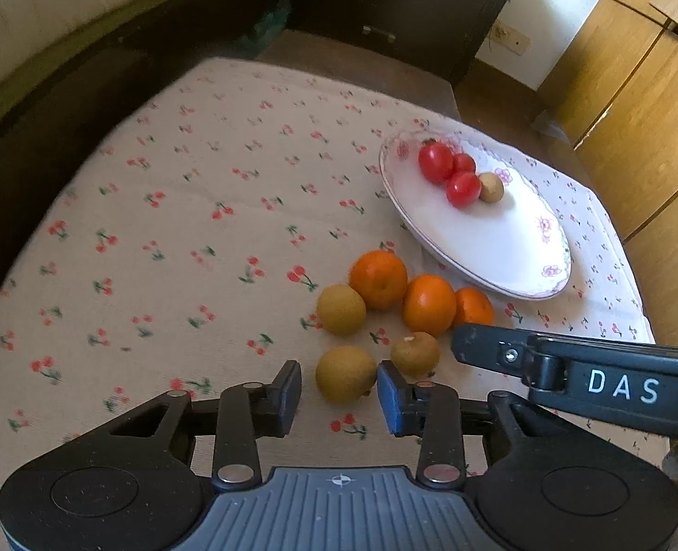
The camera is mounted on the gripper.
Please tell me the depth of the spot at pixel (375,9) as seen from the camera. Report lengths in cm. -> 72.1 cm
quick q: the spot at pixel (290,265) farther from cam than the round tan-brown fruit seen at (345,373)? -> Yes
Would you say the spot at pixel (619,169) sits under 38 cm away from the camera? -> No
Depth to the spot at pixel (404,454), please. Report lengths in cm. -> 16.2 cm
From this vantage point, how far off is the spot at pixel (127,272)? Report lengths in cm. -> 16.8 cm
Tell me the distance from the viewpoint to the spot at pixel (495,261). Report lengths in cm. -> 25.6 cm
